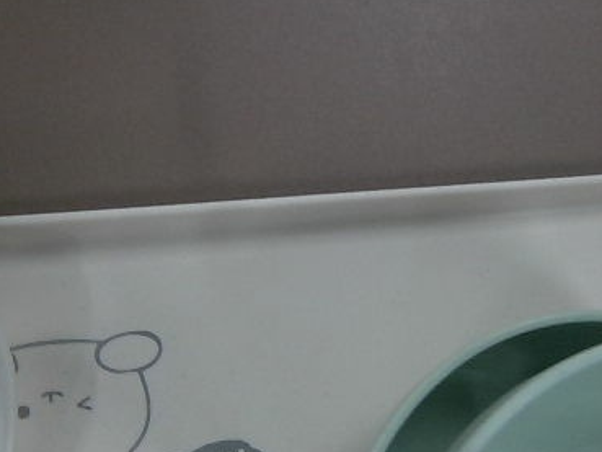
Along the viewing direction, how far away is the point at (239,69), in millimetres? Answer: 252 millimetres
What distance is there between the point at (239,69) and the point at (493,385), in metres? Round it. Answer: 0.13 metres
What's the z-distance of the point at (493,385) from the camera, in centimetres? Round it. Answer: 24 centimetres
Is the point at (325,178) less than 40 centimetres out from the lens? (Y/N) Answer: Y
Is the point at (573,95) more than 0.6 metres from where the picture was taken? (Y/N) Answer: N
